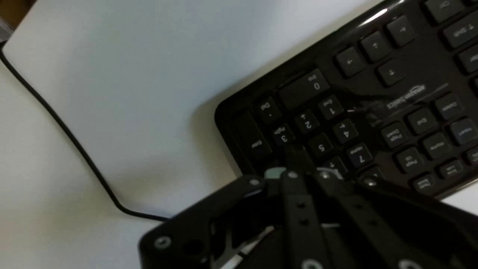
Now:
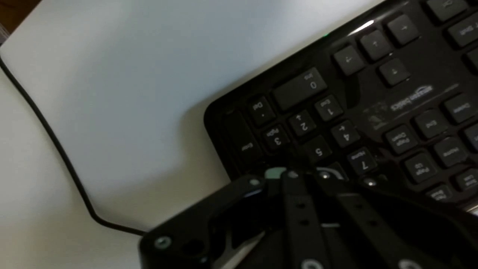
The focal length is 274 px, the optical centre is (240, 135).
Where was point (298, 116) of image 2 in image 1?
[302, 115]
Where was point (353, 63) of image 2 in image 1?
[353, 64]
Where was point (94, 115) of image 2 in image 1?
[107, 113]
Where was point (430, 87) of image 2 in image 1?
[423, 87]
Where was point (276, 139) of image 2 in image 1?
[283, 136]
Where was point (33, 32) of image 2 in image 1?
[35, 31]
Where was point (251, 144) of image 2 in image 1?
[260, 141]
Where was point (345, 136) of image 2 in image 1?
[345, 133]
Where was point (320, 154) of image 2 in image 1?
[323, 149]
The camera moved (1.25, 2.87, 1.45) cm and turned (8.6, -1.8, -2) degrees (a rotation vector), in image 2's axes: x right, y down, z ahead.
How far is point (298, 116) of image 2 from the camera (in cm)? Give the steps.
Match in image 1: (302, 115)
Lens distortion: small
With the camera's turn undone = (302, 115) rotated by (-8.6, 1.8, 2) degrees = (311, 159)
Shift in y = 159 − 116 = 43 px
Pixels from centre = 159 − 135 = 24 px
Depth = (focal length × move down − pixels from centre × move ahead) / shift = (274 × 2.87 − 24 × 1.45) / 43 = (786.38 − 34.8) / 43 = 751.58 / 43 = 17.5 cm
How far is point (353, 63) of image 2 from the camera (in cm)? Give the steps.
Match in image 1: (353, 64)
Lens distortion: small
With the camera's turn undone = (353, 64) rotated by (-8.6, 1.8, 2) degrees = (362, 110)
Shift in y = 110 − 63 = 47 px
Pixels from centre = 110 − 135 = -25 px
Depth = (focal length × move down − pixels from centre × move ahead) / shift = (274 × 2.87 − (-25) × 1.45) / 47 = (786.38 − (-36.25)) / 47 = 822.63 / 47 = 17.5 cm
